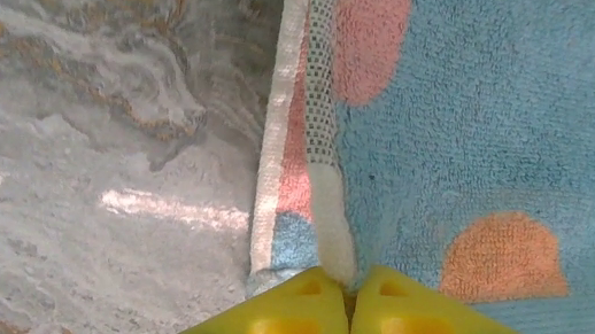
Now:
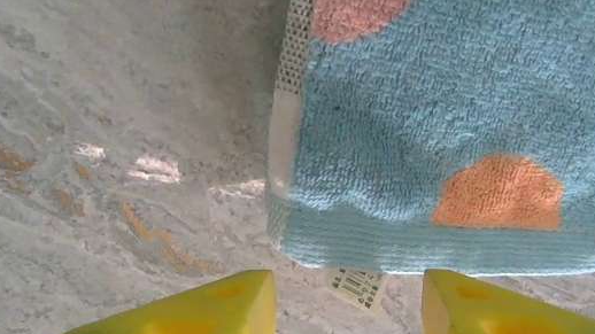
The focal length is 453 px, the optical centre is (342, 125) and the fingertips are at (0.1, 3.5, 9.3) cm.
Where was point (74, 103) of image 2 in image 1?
[64, 288]
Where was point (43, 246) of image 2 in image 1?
out of view
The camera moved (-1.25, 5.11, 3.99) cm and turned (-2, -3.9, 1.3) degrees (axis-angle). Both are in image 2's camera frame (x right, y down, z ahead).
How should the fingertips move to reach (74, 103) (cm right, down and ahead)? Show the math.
In image 1: (64, 288)
Lens distortion: small
Corrected for the turn = (64, 288) rotated by (2, 3.9, -1.3) degrees = (111, 270)
Disparity in y = 270 − 103 = 167 px
Pixels from centre = 270 − 125 = 145 px
Depth = (focal length × move down − pixels from centre × move ahead) / disparity = (453 × 5.11 − 145 × 3.99) / 167 = (2314.83 − 578.55) / 167 = 1736.28 / 167 = 10.4 cm
Right of the camera = (x − centre x) × depth / focal length = (74 − 342) × 10.4 / 453 = -6.2 cm
Down from the camera = (y − centre y) × depth / focal length = (103 − 125) × 10.4 / 453 = -0.5 cm
Offset = (right, down, depth) − fingertips = (-6.2, -0.5, 10.4) − (0.1, 3.5, 9.3) = (-6.3, -4.0, 1.1) cm
Between the fingers? no
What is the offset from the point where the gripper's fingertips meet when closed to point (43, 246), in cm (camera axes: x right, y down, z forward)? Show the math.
In image 1: out of view, so can't triangulate
Depth ≈ 11.3 cm
Right of the camera ≈ -7.6 cm
Down from the camera ≈ 3.1 cm
Offset = (right, down, depth) − fingertips = (-7.6, 3.1, 11.3) − (0.1, 3.5, 9.3) = (-7.7, -0.4, 2.0) cm
Between the fingers? no
